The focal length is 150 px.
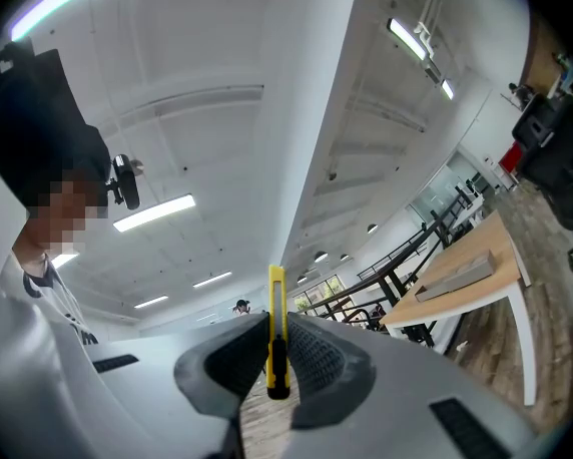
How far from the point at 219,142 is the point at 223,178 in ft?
2.430

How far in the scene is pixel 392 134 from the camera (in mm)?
3691

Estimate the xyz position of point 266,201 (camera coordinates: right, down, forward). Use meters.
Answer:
(-0.388, -0.553, 2.993)

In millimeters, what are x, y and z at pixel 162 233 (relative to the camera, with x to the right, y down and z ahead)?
(-2852, 45, 2900)

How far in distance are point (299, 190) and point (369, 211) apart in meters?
6.884

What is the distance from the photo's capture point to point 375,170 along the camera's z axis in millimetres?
5019

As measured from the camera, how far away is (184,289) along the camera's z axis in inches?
193.96

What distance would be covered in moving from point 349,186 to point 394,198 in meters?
2.824

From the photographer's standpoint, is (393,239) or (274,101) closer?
(274,101)

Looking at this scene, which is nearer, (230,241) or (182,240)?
(182,240)

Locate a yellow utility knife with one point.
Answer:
(276,325)

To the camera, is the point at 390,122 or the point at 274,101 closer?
the point at 274,101

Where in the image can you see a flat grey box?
(457, 275)

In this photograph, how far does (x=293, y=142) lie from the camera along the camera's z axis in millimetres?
1580

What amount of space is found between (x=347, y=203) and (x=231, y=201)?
15.174 feet

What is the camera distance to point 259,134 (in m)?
2.189

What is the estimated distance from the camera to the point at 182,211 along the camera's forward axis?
281.1 centimetres

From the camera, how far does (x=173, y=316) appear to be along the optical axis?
4403 mm

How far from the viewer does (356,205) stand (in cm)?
653.5
